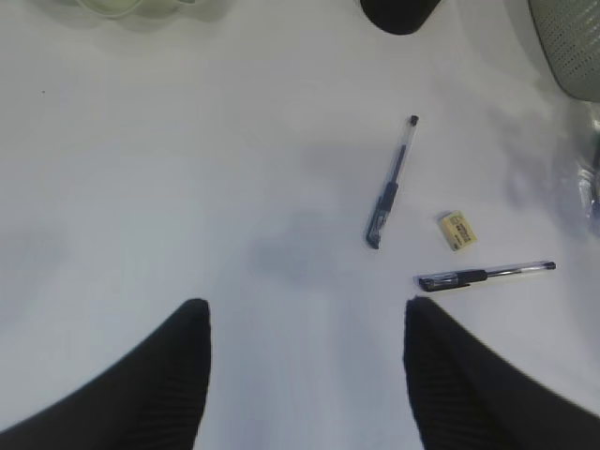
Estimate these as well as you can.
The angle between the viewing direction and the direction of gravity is 24°.
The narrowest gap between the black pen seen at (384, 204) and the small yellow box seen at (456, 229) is 4.8 centimetres.
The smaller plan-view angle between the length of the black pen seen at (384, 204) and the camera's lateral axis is 68°.
